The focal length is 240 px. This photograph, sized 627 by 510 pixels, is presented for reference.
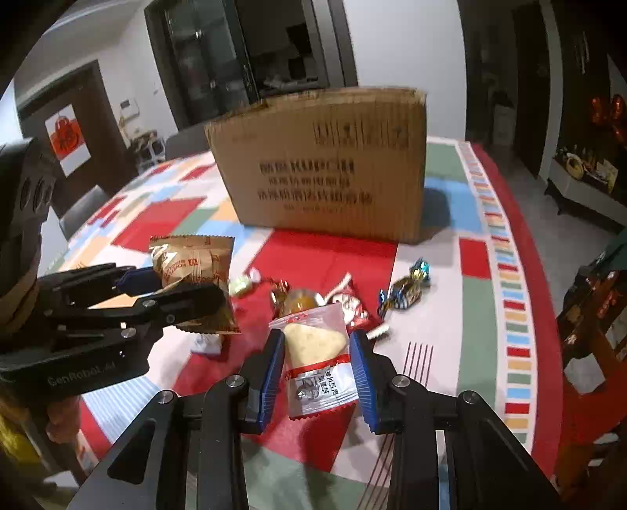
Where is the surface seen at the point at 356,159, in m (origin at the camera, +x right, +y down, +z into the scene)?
(0.034, -0.097, 0.197)

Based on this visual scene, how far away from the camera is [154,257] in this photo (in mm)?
140

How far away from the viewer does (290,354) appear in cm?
12.0

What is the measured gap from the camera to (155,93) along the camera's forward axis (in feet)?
4.382

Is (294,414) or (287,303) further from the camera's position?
(287,303)

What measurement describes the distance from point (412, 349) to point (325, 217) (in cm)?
16.4

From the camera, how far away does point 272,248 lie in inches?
11.31

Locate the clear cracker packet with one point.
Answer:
[319, 361]

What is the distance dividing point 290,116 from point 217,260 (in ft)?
0.462

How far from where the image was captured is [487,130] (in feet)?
7.232

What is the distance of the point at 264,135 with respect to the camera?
0.207 m

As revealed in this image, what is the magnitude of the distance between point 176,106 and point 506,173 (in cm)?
314.9

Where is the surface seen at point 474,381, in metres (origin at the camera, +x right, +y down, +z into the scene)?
(0.119, 0.084, 0.141)

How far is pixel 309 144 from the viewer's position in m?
0.200

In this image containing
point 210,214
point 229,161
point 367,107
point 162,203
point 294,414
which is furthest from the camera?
point 162,203

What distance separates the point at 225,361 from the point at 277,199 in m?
0.182

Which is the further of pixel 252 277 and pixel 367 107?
pixel 252 277

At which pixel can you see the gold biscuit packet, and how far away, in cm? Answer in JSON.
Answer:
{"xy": [192, 261], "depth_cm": 13.5}

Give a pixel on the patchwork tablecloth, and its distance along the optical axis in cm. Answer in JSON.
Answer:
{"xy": [476, 314], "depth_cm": 17.8}

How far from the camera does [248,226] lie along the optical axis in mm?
331
